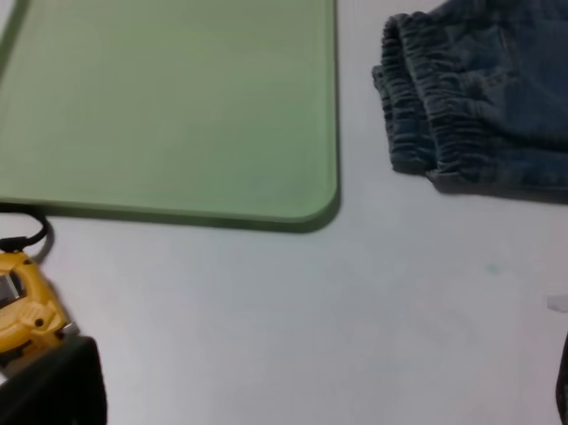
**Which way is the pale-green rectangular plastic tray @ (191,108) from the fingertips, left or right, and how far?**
The horizontal offset in the image from the tool tip to the pale-green rectangular plastic tray @ (191,108) is 9.4 centimetres to the left.

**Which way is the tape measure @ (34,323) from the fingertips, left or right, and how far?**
The horizontal offset in the image from the tool tip to the tape measure @ (34,323) is 16.0 centimetres to the left.

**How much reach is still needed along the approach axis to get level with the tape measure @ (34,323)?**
Projected onto the approach axis, the distance from the fingertips to the tape measure @ (34,323) comes to 18.6 centimetres.

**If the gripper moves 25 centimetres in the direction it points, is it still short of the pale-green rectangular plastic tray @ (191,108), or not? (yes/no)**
yes

